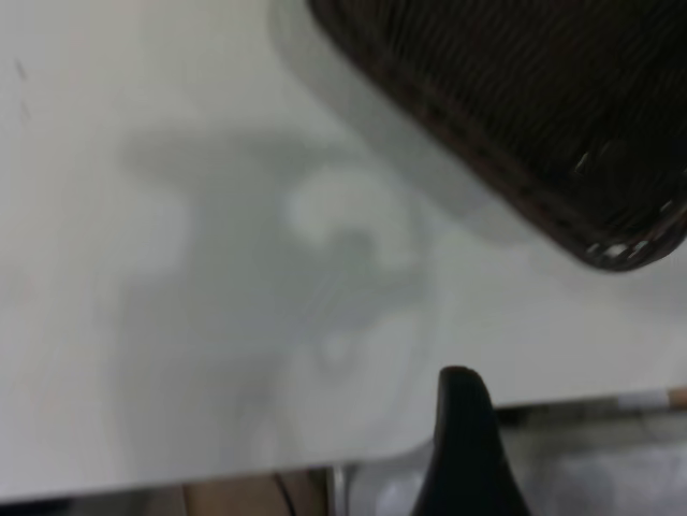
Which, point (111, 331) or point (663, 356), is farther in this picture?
point (663, 356)

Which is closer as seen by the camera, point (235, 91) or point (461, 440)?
point (461, 440)

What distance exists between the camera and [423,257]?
36.7 cm

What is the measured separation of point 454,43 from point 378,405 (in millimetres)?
202

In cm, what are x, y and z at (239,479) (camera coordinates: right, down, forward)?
(-6.5, 12.5, 38.6)

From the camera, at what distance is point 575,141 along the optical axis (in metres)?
0.36

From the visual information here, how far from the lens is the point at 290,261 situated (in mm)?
357

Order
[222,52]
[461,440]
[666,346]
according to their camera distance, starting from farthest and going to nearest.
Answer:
[666,346] → [222,52] → [461,440]

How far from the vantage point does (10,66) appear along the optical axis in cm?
33.0

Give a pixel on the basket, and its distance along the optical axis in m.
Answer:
(537, 119), 0.360 m

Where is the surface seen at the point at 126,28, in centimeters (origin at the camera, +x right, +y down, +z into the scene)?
(-11.4, -12.0, 33.6)

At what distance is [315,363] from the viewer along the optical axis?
14.36 inches

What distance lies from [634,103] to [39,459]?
0.37 metres

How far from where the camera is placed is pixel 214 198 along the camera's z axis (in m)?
0.35

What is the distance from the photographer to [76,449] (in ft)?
1.16

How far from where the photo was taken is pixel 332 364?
36.6 centimetres

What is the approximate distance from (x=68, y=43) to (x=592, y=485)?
0.40 meters

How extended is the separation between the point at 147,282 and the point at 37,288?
5.5cm
